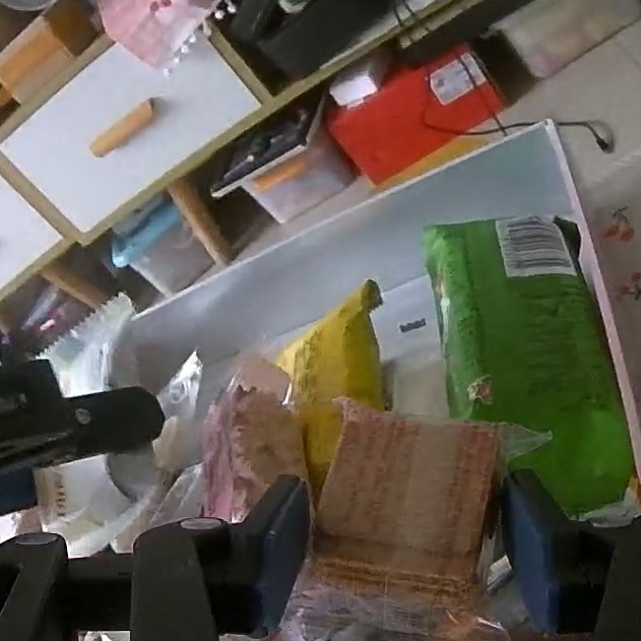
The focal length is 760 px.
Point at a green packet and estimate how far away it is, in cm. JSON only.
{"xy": [521, 337], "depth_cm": 20.3}
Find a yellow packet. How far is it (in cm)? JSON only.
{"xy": [335, 361], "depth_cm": 24.9}
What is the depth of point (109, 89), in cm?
94.7
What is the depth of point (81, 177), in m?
1.029
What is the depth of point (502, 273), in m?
0.222
